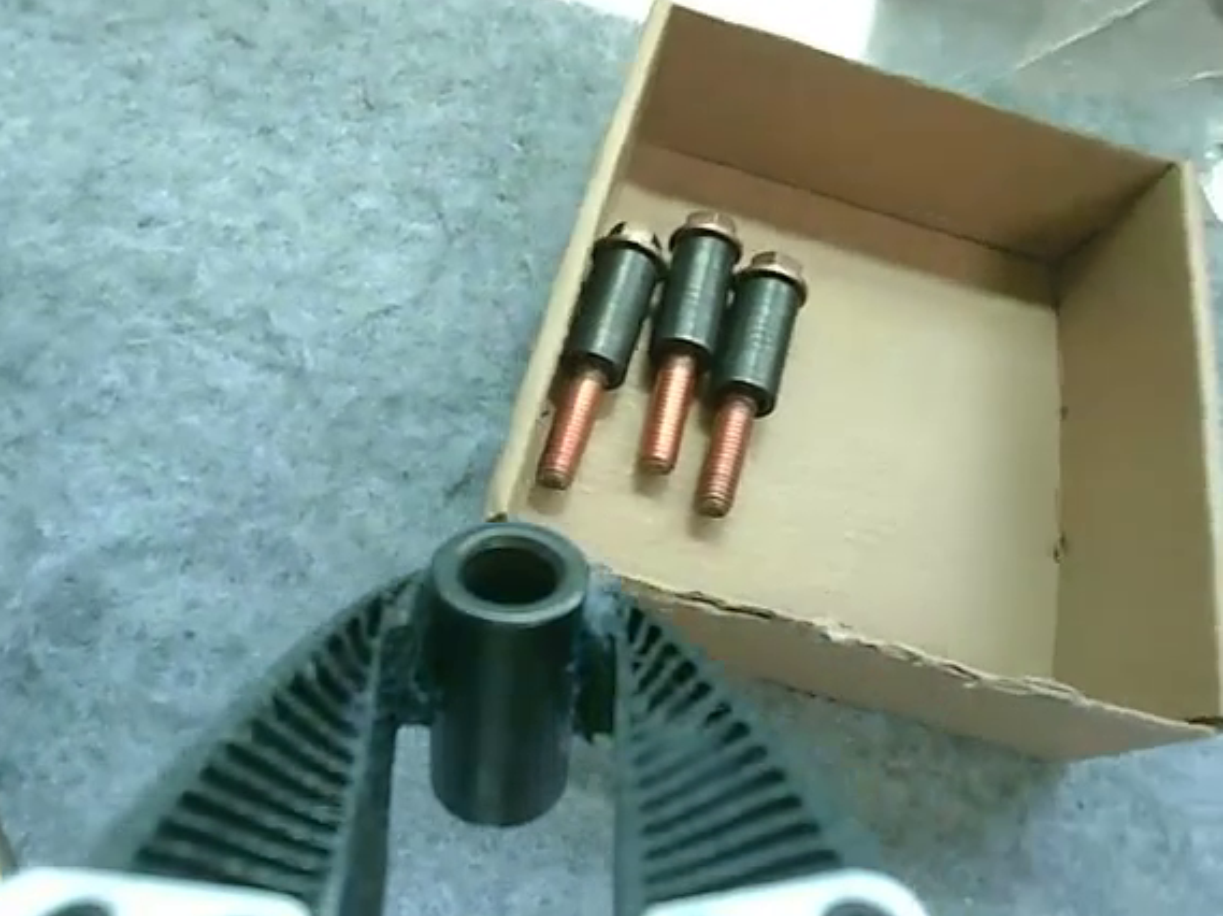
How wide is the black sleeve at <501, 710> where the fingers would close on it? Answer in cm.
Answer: Around 1.9 cm, I'd say.
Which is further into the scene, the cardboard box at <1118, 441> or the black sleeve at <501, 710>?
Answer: Farther: the cardboard box
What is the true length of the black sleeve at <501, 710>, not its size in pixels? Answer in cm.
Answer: Roughly 3.9 cm at its longest.
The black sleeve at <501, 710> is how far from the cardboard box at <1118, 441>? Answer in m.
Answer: 0.198 m or so.
